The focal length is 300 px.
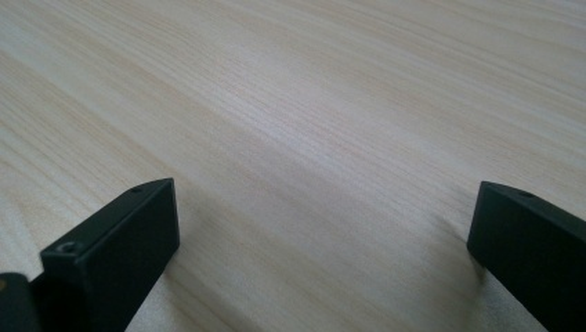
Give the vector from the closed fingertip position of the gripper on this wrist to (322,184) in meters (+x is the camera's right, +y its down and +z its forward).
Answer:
(0.002, 0.000, -0.006)

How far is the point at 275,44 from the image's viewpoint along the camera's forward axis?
13.8 cm

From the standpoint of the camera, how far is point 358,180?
107 millimetres

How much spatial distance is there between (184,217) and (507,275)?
0.094 meters

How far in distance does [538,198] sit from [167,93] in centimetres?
12.9

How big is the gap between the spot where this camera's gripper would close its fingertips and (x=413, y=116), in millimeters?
48

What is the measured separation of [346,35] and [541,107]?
0.087 metres

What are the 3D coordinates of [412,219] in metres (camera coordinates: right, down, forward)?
(0.040, 0.018, 0.101)

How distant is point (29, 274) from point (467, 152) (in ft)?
0.487

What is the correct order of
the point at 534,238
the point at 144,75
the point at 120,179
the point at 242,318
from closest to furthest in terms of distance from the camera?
the point at 534,238
the point at 242,318
the point at 120,179
the point at 144,75

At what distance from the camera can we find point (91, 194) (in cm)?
10.6

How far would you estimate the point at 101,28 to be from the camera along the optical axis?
144 millimetres

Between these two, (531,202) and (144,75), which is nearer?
(531,202)

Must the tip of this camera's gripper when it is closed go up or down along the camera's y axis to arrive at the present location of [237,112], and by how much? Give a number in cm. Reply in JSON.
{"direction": "up", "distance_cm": 2.8}

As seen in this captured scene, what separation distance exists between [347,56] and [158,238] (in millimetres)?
108

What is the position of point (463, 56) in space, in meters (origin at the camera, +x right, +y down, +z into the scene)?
(0.077, -0.050, 0.135)

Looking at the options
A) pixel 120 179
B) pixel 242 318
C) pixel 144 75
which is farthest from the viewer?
pixel 144 75

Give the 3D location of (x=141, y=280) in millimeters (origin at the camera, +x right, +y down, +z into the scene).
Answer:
(-34, 25, 67)

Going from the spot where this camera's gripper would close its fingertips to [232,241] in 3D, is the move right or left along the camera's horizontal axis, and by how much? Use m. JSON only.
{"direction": "left", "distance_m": 0.028}

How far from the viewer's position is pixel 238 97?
12.4cm

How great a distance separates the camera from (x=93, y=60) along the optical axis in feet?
0.441

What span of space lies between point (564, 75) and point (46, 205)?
21.2 cm

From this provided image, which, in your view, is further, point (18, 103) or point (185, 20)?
point (185, 20)

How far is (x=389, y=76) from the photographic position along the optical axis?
5.08 inches

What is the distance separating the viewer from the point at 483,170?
0.109m

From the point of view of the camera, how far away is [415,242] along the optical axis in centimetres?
9.7
